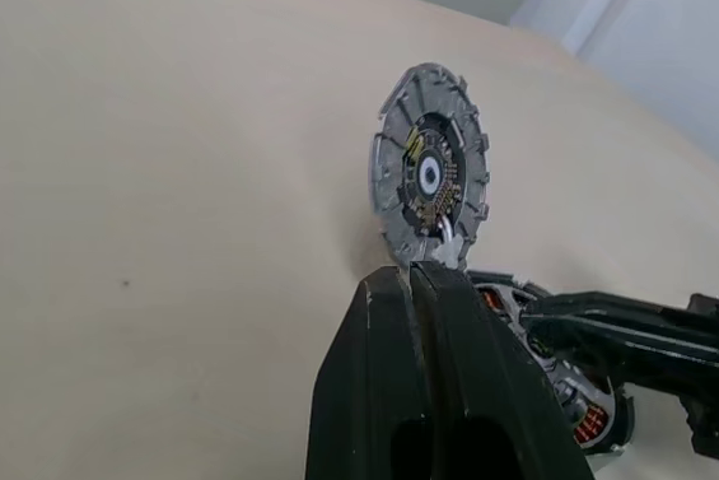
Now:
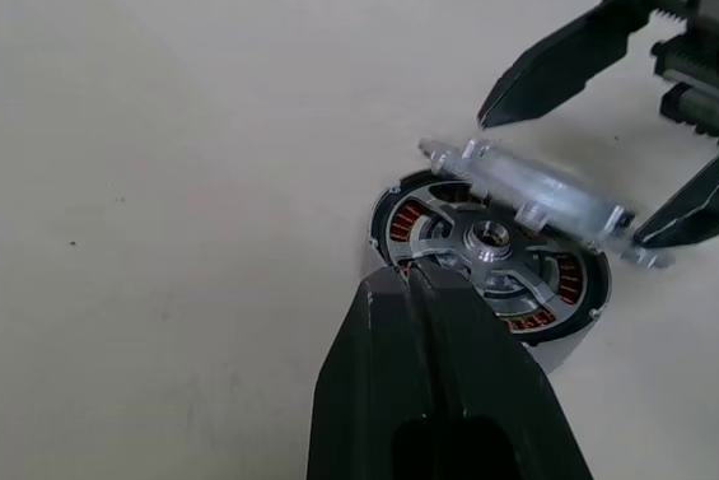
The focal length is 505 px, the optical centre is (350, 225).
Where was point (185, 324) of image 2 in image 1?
[241, 419]
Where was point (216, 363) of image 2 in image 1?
[263, 476]
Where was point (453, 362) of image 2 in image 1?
on the gripper
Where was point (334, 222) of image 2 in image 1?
hidden
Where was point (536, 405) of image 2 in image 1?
on the gripper
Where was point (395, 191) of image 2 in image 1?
hidden
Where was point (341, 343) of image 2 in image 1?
on the gripper
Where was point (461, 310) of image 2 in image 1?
on the gripper
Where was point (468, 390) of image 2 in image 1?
on the gripper
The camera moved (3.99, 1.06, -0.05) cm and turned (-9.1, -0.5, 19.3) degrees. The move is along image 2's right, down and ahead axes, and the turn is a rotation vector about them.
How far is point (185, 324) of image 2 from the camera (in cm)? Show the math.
Match in image 1: (241, 419)
Lens distortion: small
With the camera's turn undone = (241, 419) rotated by (9.1, 0.5, -19.3) degrees = (305, 355)
Parallax in x = 305 − 185 = 120 px
Pixels from centre = 305 − 350 = -45 px
Depth = (focal length × move right − pixels from centre × move ahead) / parallax = (505 × 3.99 − (-45) × (-0.05)) / 120 = (2014.95 − 2.25) / 120 = 2012.7 / 120 = 16.8 cm
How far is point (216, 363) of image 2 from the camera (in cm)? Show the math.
Match in image 1: (263, 476)
Lens distortion: small
With the camera's turn undone = (263, 476) rotated by (9.1, 0.5, -19.3) degrees = (342, 396)
Parallax in x = 342 − 216 = 126 px
Pixels from centre = 342 − 350 = -8 px
Depth = (focal length × move right − pixels from centre × move ahead) / parallax = (505 × 3.99 − (-8) × (-0.05)) / 126 = (2014.95 − 0.4) / 126 = 2014.55 / 126 = 16.0 cm
